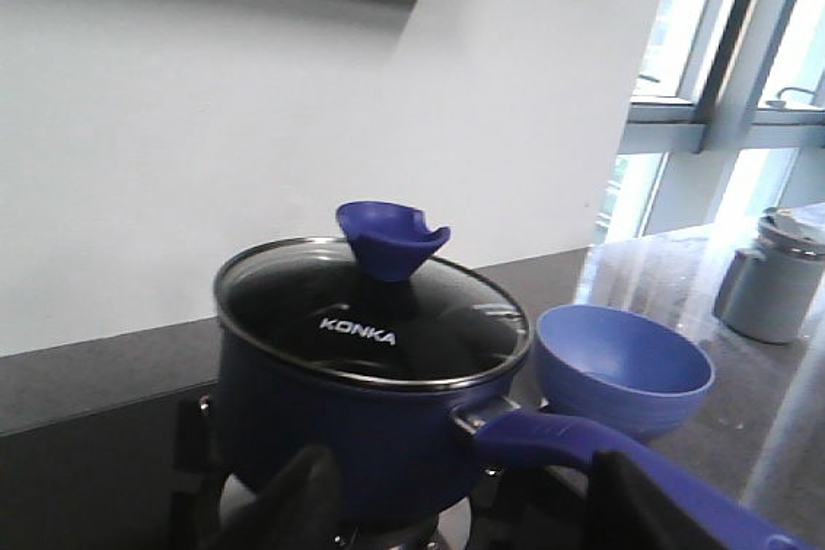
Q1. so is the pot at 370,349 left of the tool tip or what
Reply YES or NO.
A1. YES

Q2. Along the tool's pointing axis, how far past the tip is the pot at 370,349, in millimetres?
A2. Approx. 199 mm

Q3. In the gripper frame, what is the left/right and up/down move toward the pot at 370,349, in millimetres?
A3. 40 mm left and 65 mm down

